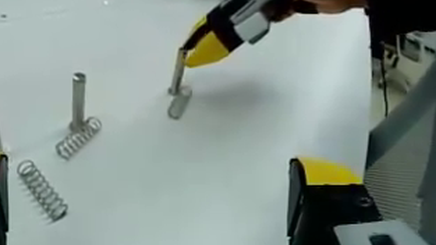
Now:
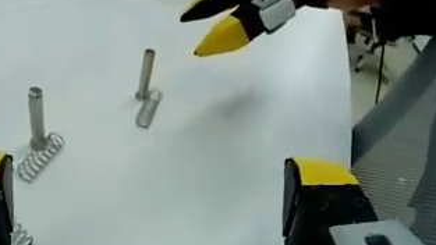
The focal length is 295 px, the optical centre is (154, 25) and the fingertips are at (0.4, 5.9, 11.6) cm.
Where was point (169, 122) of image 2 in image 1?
[198, 115]
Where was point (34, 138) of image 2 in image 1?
[73, 121]
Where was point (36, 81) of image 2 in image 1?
[79, 68]
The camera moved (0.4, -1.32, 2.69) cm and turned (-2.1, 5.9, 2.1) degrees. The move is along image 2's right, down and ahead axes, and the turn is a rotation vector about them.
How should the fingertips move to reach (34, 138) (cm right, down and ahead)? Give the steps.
Same point in image 1: (73, 121)
Lens distortion: too large to triangulate
Estimated depth: about 22.2 cm
Right of the camera: about -10.2 cm
Down from the camera: about 9.6 cm
Offset = (right, down, depth) - fingertips = (-10.2, 9.6, 22.2) - (0.4, 5.9, 11.6) = (-10.6, 3.7, 10.6) cm
Between the fingers? no
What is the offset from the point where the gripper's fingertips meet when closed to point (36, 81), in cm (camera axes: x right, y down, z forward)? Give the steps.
Same point in image 1: (79, 68)
Lens distortion: too large to triangulate
Estimated depth: about 32.0 cm
Right of the camera: about -13.6 cm
Down from the camera: about 6.5 cm
Offset = (right, down, depth) - fingertips = (-13.6, 6.5, 32.0) - (0.4, 5.9, 11.6) = (-14.0, 0.6, 20.4) cm
Between the fingers? no
